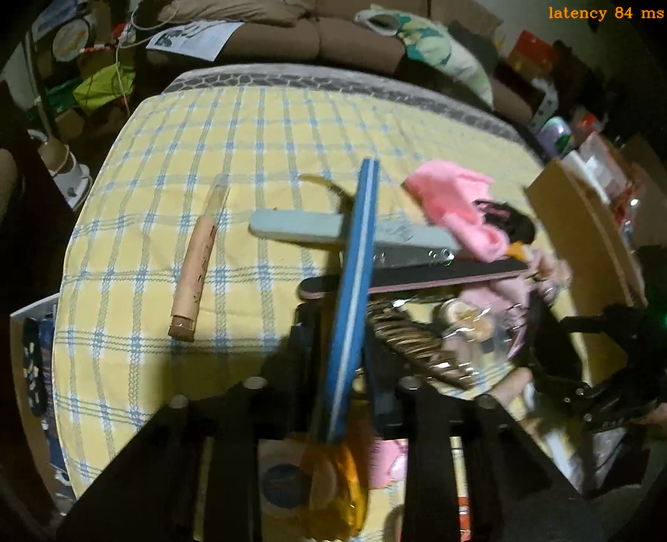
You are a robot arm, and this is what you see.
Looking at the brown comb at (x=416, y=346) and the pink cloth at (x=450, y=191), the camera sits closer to the brown comb.
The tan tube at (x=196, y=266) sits 14 cm from the camera.
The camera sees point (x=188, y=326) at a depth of 12 cm.
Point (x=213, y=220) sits 16 cm from the camera.
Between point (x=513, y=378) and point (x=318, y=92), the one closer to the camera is point (x=513, y=378).
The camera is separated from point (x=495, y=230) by 17 cm.
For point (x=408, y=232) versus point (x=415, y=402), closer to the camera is point (x=415, y=402).
